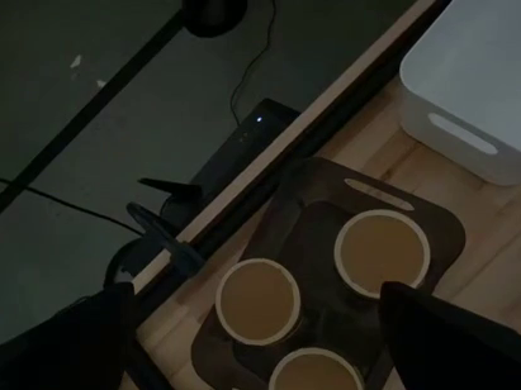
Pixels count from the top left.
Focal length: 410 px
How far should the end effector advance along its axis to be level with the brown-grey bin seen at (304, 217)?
Around 27.6 cm forward.
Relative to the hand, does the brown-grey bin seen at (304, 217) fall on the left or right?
Should be right.
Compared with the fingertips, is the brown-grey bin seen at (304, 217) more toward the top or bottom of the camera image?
The brown-grey bin seen at (304, 217) is closer to the top edge than the fingertips.
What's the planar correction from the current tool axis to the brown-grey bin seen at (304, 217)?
Shift 6.5 cm right and 6.5 cm down.
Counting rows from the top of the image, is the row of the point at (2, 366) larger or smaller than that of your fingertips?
The row number is larger for the point at (2, 366).
